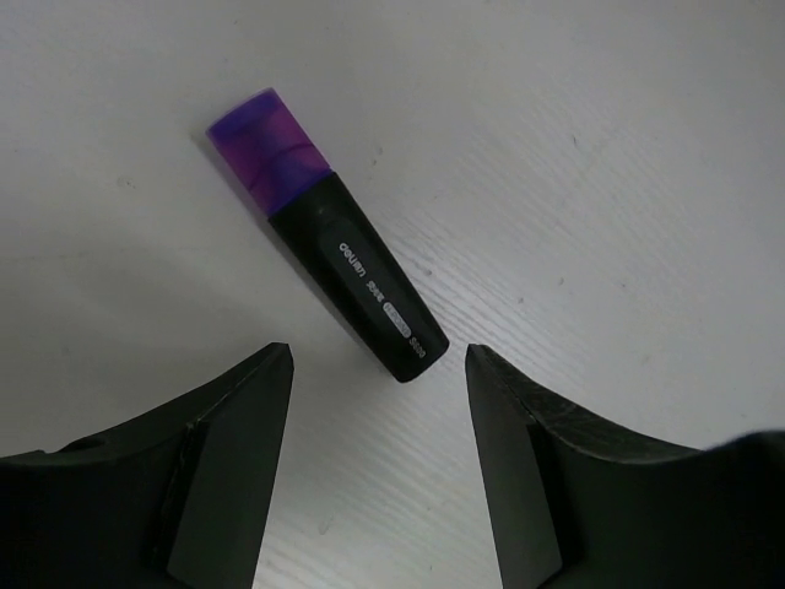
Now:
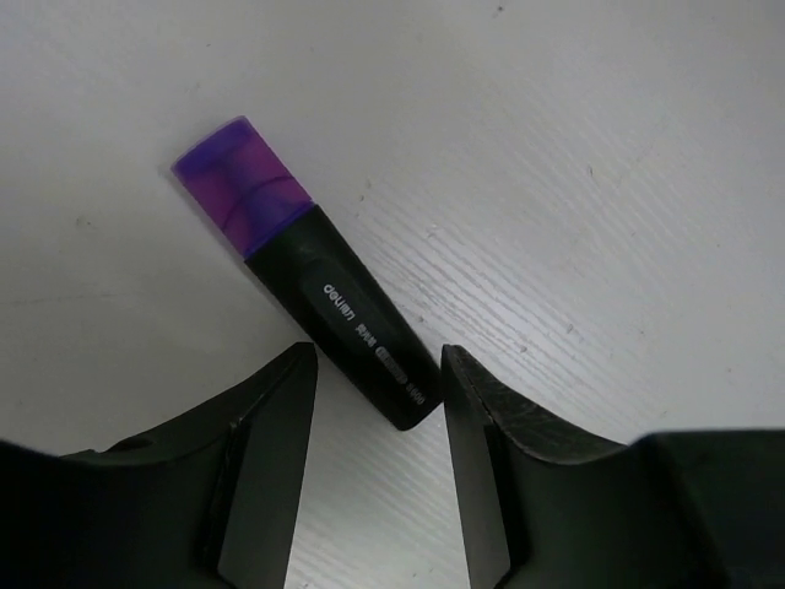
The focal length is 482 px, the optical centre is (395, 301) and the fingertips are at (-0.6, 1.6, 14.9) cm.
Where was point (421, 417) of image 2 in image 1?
[422, 369]
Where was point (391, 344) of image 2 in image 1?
[397, 301]
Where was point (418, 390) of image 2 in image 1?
[420, 345]
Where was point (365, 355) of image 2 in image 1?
[373, 309]
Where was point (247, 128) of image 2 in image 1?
[274, 98]
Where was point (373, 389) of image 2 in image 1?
[380, 341]
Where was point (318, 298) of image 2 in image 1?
[334, 255]
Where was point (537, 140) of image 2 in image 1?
[527, 112]
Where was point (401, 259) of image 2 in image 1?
[411, 218]
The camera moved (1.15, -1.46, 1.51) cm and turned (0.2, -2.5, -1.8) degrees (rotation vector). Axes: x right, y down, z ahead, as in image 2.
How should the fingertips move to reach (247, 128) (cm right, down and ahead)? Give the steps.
In image 1: (274, 98)
Lens distortion: small
Without the rotation = (274, 98) rotated by (-0.2, 2.5, 1.8) degrees = (303, 99)
Disparity in x = 303 - 247 = 56 px
Pixels from centre = 303 - 395 = -92 px
Depth = (focal length · move right - pixels from centre · move ahead) / disparity = (482 · 1.15 - (-92) · 1.51) / 56 = (554.3 - (-138.92)) / 56 = 693.22 / 56 = 12.4 cm
Right of the camera = (x - centre x) · depth / focal length = (247 - 395) · 12.4 / 482 = -3.8 cm
Down from the camera = (y - centre y) · depth / focal length = (128 - 301) · 12.4 / 482 = -4.5 cm
Offset = (right, down, depth) - fingertips = (-3.8, -4.5, 12.4) - (-0.6, 1.6, 14.9) = (-3.2, -6.1, -2.5) cm
Would the fingertips close on that exact spot? no
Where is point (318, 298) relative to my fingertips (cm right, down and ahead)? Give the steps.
In image 1: (334, 255)
Lens distortion: small
Without the rotation = (334, 255) rotated by (-0.2, 2.5, 1.8) degrees = (357, 255)
Disparity in y = 255 - 298 = -43 px
Pixels from centre = 255 - 301 = -46 px
Depth = (focal length · move down - pixels from centre · move ahead) / disparity = (482 · (-1.46) - (-46) · 1.51) / (-43) = (-703.72 - (-69.46)) / (-43) = -634.26 / (-43) = 14.8 cm
Right of the camera = (x - centre x) · depth / focal length = (318 - 395) · 14.8 / 482 = -2.4 cm
Down from the camera = (y - centre y) · depth / focal length = (298 - 301) · 14.8 / 482 = -0.1 cm
Offset = (right, down, depth) - fingertips = (-2.4, -0.1, 14.8) - (-0.6, 1.6, 14.9) = (-1.8, -1.7, -0.1) cm
Would the fingertips close on that exact spot? maybe
